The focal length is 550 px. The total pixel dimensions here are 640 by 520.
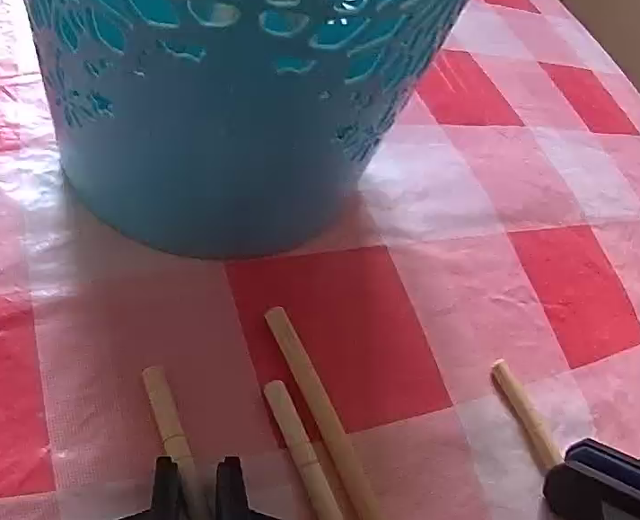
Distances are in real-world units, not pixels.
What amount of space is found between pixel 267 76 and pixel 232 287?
7.2 centimetres

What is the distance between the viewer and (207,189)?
138mm

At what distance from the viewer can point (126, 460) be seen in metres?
0.124

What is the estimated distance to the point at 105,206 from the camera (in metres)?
0.153

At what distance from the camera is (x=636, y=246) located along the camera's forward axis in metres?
0.240

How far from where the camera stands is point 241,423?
13.9cm

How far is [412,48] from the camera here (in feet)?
0.393

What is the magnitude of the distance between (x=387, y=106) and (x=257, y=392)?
0.083 metres

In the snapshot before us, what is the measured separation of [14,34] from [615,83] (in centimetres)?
36.5

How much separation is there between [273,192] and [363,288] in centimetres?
4.8

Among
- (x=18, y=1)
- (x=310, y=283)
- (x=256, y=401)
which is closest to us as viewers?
(x=256, y=401)

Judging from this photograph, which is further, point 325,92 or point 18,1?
point 18,1

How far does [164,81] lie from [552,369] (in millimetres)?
155

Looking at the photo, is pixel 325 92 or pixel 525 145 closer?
pixel 325 92

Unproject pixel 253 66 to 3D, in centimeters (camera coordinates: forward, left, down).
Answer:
(10.4, 1.2, -3.8)

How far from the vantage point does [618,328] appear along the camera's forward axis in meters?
0.205

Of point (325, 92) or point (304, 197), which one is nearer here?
point (325, 92)

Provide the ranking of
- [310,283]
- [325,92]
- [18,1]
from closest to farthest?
1. [325,92]
2. [310,283]
3. [18,1]

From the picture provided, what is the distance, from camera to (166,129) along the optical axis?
12.0 centimetres

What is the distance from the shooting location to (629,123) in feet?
1.015

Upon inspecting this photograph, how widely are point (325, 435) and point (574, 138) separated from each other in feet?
0.720

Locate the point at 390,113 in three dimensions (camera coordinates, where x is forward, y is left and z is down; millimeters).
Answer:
(145, -20, -39)

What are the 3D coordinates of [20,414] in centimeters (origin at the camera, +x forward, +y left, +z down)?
(12.1, 7.5, 3.8)
